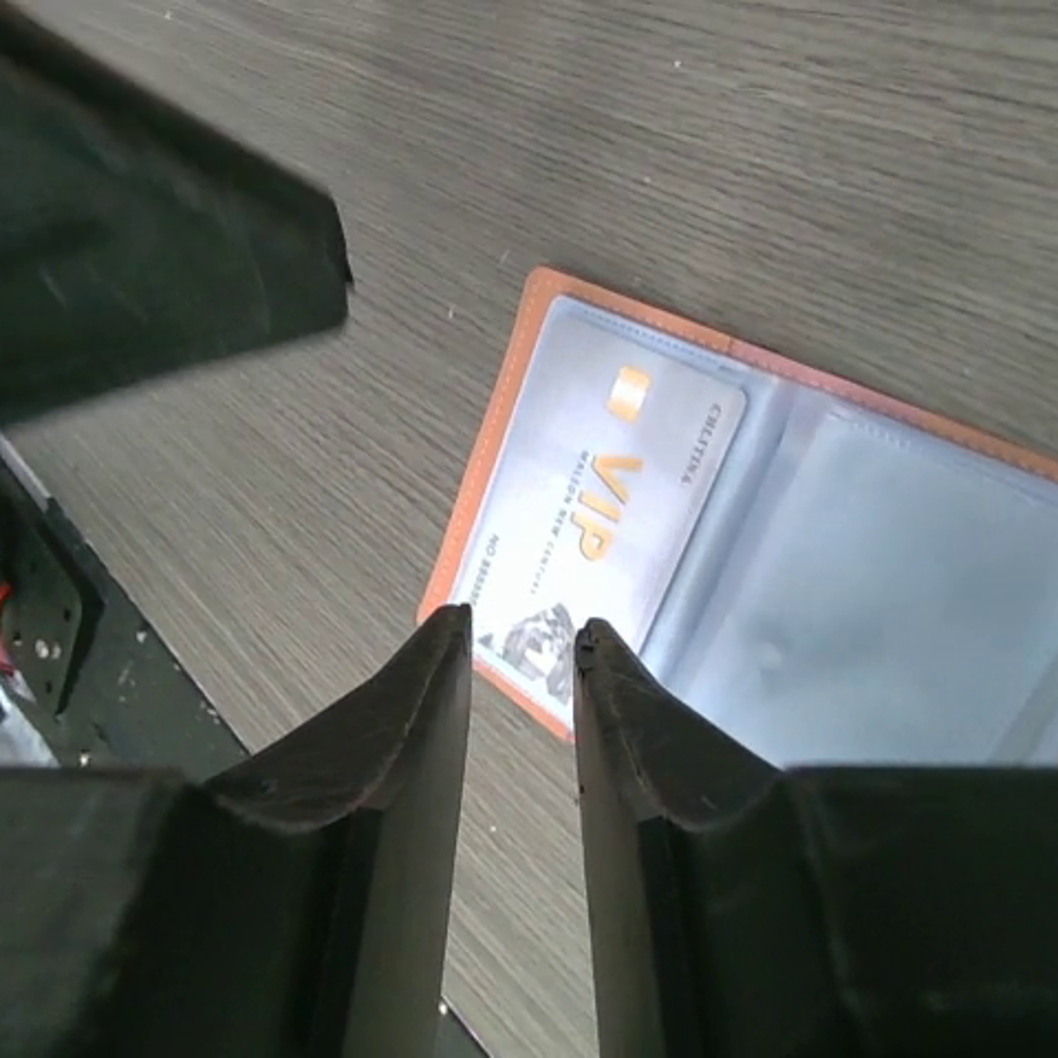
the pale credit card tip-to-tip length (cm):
8.9
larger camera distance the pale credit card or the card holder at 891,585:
pale credit card
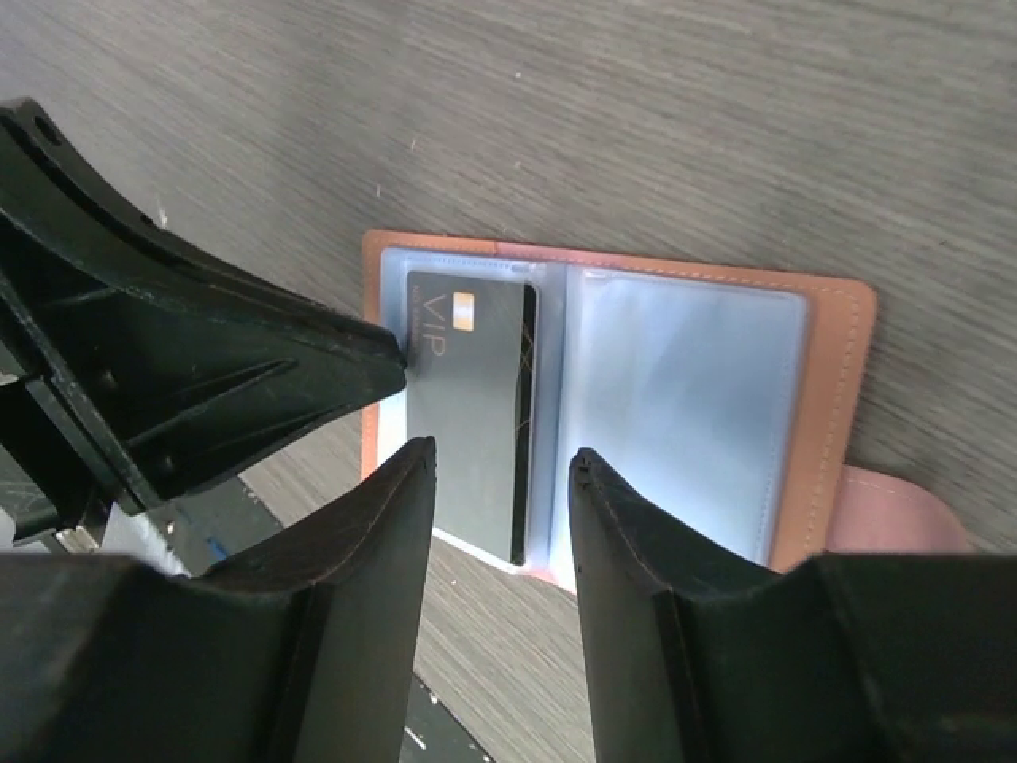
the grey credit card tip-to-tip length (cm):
8.8
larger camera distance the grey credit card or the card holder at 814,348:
grey credit card
